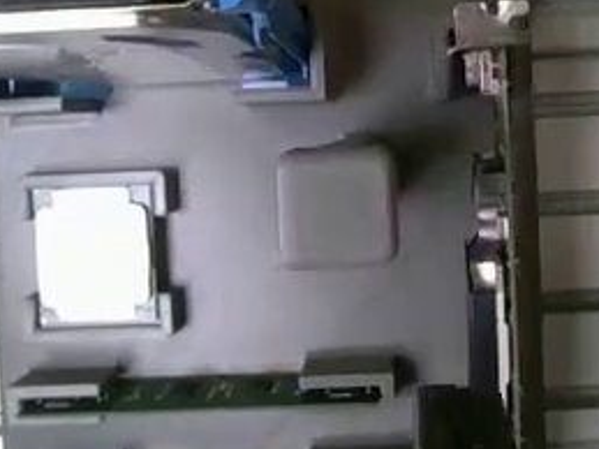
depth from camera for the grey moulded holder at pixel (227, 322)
Somewhere near 369 millimeters.
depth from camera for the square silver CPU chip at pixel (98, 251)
Somewhere near 358 millimeters.
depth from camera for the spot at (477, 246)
Somewhere near 293 millimeters.
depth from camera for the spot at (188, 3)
Somewhere near 211 millimeters.
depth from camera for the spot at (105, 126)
Somewhere near 366 millimeters.
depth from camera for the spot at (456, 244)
Somewhere near 355 millimeters.
